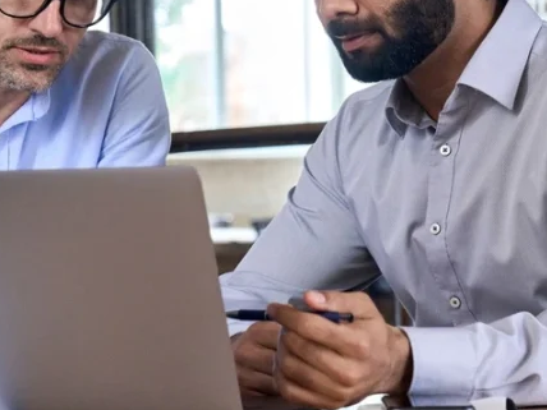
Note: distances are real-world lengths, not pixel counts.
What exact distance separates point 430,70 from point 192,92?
7.37 ft

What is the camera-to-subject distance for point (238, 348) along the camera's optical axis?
1733 mm

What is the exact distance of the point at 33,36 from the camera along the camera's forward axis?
2100 mm

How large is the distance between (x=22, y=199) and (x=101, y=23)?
3008 millimetres

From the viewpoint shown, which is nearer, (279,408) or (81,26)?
(279,408)

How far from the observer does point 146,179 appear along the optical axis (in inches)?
50.1

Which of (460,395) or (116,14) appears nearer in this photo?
(460,395)

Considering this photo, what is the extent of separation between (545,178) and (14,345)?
0.84 m

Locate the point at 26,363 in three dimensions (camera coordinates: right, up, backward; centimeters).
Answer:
(-25, -16, -140)

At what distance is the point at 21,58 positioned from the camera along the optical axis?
83.7 inches

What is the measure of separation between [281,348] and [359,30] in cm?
70

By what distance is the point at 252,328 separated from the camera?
5.76ft

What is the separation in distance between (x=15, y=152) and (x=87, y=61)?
22 centimetres

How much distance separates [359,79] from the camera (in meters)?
2.11

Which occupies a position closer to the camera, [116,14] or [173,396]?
[173,396]

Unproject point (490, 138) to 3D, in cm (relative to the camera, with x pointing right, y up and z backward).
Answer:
(31, 9, -199)

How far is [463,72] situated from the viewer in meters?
1.99

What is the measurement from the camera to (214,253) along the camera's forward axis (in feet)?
4.27

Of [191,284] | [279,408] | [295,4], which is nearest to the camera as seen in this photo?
[191,284]

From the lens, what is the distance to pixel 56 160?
231 cm

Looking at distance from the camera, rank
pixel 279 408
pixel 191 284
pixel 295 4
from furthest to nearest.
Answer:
1. pixel 295 4
2. pixel 279 408
3. pixel 191 284

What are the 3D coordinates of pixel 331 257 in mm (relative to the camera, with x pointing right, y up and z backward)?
(91, -82, -2202)

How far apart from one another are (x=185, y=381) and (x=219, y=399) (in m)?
0.04
